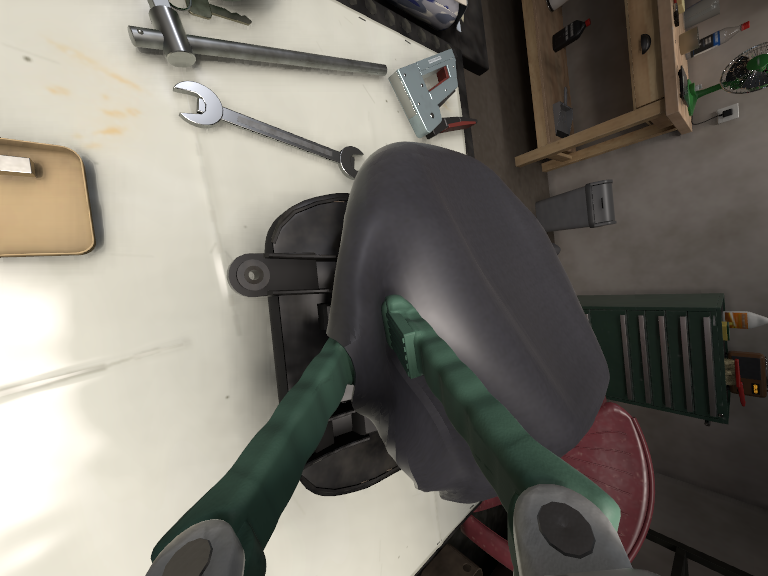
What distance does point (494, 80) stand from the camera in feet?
6.794

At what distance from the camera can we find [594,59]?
2.208 meters

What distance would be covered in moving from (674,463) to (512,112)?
2.942 m

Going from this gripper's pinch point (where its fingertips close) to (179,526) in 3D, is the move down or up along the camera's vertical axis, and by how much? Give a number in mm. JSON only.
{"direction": "down", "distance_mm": 38}

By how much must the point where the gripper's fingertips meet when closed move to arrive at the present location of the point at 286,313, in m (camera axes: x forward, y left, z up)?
(0.048, 0.074, 0.000)

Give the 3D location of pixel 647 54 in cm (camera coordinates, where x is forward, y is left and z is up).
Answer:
(159.9, -143.6, 127.3)

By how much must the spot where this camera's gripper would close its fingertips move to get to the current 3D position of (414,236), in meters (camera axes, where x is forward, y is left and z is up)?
(0.012, -0.020, 0.052)

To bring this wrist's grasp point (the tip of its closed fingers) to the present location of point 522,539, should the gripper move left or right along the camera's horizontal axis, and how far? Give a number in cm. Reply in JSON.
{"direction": "right", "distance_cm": 2.7}

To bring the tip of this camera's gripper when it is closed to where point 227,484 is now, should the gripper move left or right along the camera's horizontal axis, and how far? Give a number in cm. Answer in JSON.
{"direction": "left", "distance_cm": 4.1}

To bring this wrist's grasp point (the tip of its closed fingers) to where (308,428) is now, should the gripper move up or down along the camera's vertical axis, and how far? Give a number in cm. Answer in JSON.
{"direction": "down", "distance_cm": 3.1}

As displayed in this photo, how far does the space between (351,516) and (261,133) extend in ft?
1.451

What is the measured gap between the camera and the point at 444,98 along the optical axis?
0.459m

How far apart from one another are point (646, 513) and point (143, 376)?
62.51 inches

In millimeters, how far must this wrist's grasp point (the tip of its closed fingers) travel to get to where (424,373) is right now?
52

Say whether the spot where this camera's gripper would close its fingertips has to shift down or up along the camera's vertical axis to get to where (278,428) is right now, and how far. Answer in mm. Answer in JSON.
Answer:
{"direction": "down", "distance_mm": 26}

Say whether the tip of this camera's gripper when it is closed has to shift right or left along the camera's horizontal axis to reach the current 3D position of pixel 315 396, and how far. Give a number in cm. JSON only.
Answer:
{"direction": "left", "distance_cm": 2.5}

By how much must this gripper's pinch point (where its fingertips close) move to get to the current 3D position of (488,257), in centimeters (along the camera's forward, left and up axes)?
(11.5, -10.4, 5.0)

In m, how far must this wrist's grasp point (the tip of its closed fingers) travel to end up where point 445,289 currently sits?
0.049

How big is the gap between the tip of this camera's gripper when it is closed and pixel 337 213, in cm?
11.9

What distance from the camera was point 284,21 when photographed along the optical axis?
0.323 m
